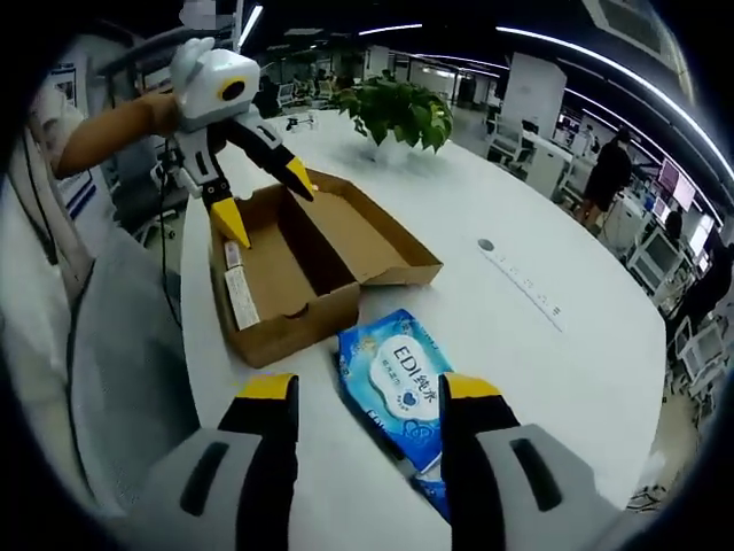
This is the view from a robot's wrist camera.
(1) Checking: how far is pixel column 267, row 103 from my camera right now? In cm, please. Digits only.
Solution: 222
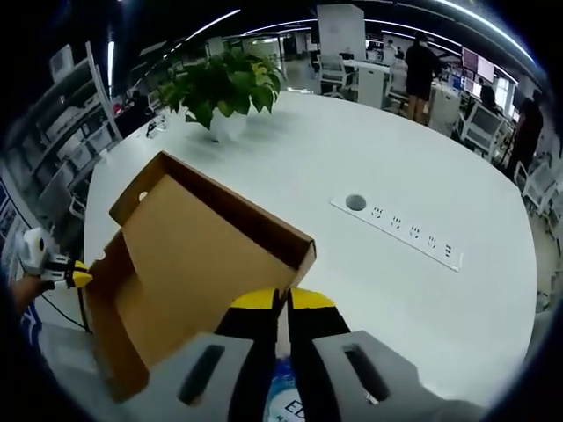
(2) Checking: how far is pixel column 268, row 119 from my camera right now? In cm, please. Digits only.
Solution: 64
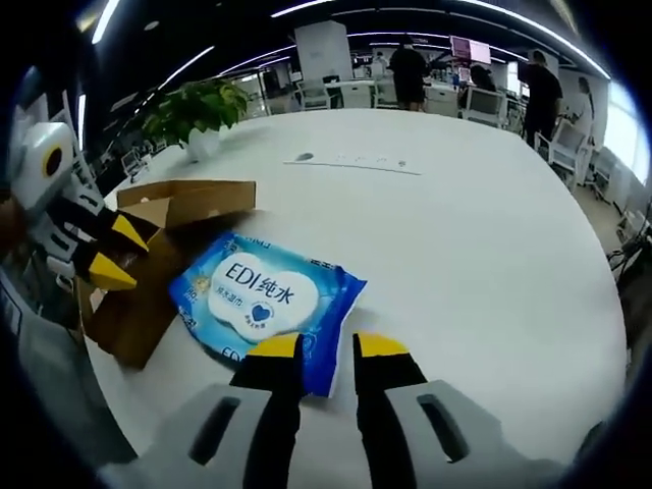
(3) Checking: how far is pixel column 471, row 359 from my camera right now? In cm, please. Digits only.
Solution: 13
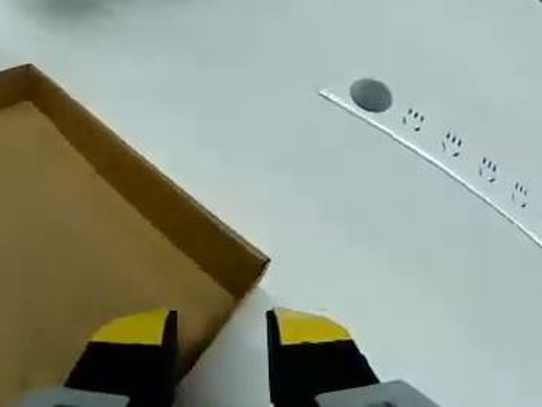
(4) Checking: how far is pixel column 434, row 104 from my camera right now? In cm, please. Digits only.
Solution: 28
